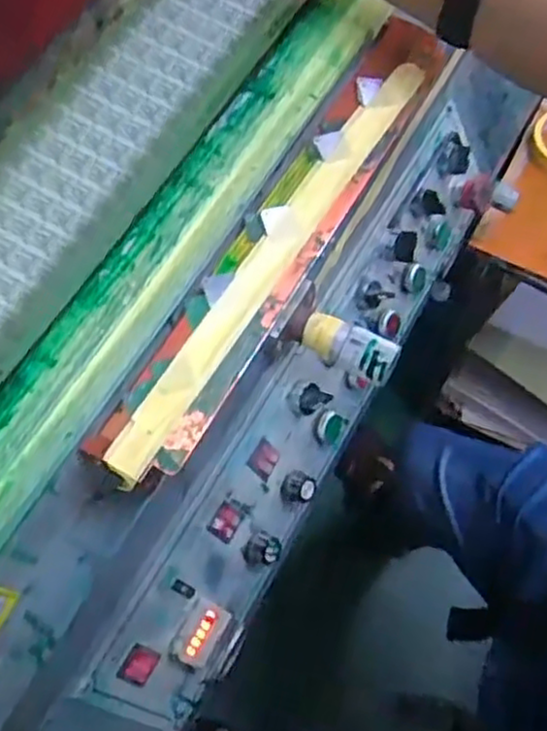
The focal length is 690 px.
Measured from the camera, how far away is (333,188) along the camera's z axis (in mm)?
492

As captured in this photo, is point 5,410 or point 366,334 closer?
point 5,410

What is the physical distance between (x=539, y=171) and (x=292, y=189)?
0.506 m

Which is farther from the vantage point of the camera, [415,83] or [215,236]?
[415,83]

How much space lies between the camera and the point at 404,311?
0.681 meters

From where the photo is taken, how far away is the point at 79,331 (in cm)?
42.5

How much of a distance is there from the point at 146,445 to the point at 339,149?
24.7 centimetres

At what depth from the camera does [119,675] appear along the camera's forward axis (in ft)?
1.630

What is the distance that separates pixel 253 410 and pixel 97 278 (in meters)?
0.180

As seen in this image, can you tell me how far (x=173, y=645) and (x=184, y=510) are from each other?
0.340ft

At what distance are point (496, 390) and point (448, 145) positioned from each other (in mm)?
660

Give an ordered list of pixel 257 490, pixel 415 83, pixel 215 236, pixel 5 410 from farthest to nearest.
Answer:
pixel 257 490 > pixel 415 83 > pixel 215 236 > pixel 5 410

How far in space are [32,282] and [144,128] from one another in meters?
0.124

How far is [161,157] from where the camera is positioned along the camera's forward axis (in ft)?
1.520

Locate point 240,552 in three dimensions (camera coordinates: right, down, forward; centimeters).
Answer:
(-2.7, 15.2, 56.4)

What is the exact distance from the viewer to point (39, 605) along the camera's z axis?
0.431 metres

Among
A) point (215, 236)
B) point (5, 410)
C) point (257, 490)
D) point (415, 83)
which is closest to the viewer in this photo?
point (5, 410)

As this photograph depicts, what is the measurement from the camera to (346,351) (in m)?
0.518

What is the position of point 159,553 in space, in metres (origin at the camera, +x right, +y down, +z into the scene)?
(-0.082, 0.137, 0.509)

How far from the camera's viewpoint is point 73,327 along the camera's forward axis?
0.426 metres

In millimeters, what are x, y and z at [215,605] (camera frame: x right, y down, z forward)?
(-45, 190, 551)

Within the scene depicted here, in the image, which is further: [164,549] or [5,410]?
[164,549]

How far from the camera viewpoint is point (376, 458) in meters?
1.324
